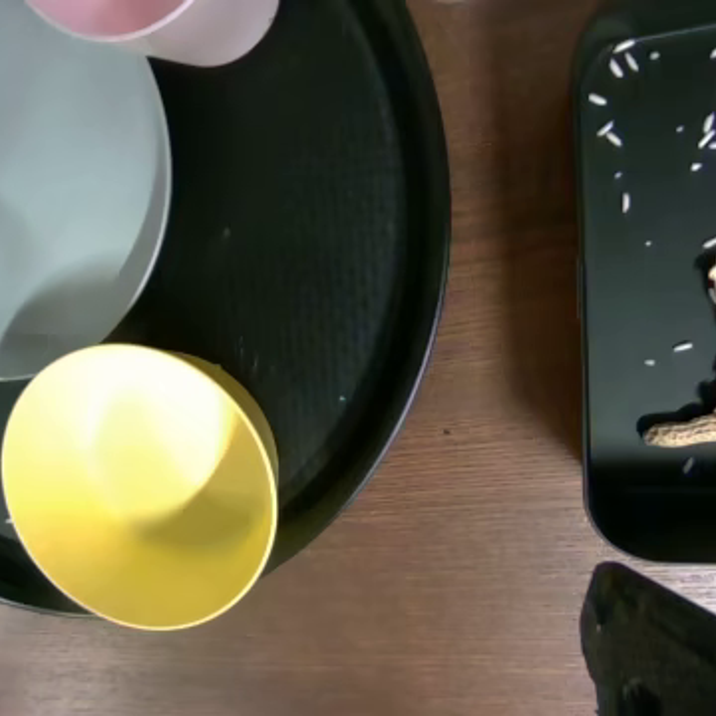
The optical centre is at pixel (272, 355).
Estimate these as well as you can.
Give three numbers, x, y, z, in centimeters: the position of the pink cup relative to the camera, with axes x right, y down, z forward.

(-2.3, -10.3, 20.5)

